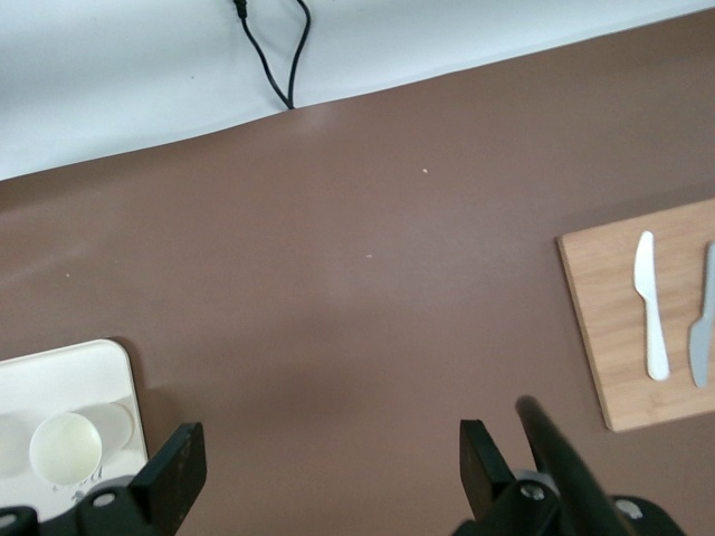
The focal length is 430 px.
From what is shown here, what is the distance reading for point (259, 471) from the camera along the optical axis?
1.728 ft

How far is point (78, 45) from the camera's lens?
56.1 cm

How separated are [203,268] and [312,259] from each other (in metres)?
0.14

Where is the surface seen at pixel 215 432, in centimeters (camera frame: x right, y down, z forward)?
(-18.0, 20.2, 53.2)

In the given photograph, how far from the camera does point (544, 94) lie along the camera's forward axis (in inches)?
21.06

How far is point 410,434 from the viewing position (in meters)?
0.52

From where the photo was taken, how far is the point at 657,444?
0.51 meters

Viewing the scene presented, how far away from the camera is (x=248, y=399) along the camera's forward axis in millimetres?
533

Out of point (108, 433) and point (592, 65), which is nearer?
point (108, 433)

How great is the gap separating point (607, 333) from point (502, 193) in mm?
206

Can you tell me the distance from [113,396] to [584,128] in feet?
2.21

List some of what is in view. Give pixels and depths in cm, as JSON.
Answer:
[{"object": "cup", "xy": [64, 447], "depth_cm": 47.8}]

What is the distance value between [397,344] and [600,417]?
0.26m

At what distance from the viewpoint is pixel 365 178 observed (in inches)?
21.26

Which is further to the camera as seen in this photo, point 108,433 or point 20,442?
point 20,442

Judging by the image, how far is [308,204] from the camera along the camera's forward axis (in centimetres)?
54.1

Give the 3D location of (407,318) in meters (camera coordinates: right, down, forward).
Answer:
(0.057, 0.060, 0.530)
